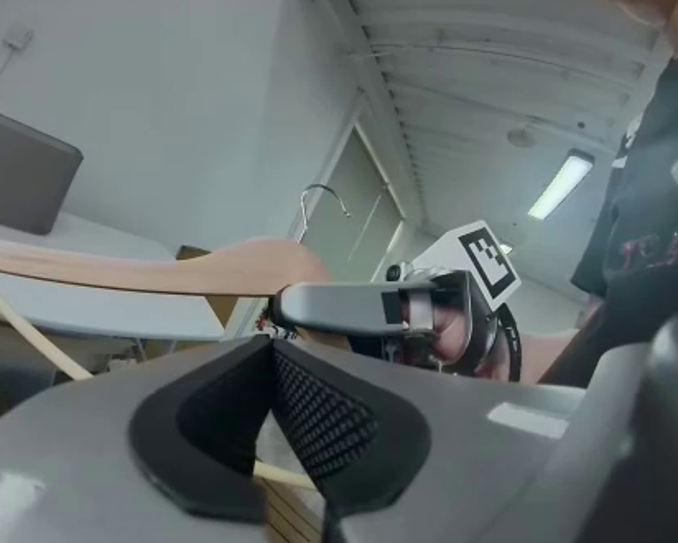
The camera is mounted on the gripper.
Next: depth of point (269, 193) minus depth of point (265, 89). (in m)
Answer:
0.44 metres
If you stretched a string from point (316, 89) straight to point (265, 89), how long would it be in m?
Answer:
0.51 metres
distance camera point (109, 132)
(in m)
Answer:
0.60 metres
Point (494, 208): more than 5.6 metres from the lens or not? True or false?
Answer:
false
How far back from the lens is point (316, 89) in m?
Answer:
1.49 metres
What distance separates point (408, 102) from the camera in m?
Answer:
2.23 metres
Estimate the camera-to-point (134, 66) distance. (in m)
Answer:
0.54 metres
